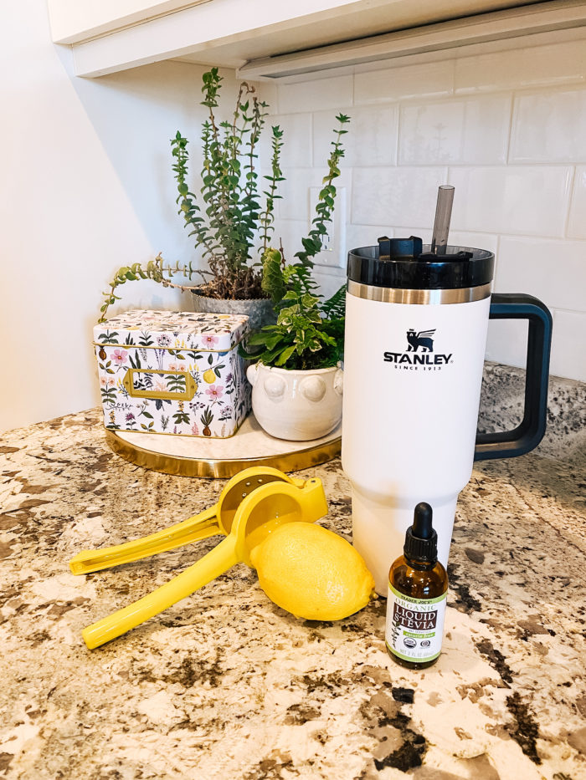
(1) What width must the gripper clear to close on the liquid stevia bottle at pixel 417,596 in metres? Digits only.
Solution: 0.037
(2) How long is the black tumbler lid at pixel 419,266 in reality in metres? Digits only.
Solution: 0.092
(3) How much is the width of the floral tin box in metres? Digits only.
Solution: 0.159
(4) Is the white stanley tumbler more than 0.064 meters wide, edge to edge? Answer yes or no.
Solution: yes
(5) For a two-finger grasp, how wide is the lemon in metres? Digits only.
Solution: 0.064
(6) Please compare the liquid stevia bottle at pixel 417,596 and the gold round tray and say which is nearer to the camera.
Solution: liquid stevia bottle
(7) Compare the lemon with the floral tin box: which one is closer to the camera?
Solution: lemon
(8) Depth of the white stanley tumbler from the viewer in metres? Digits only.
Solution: 0.545
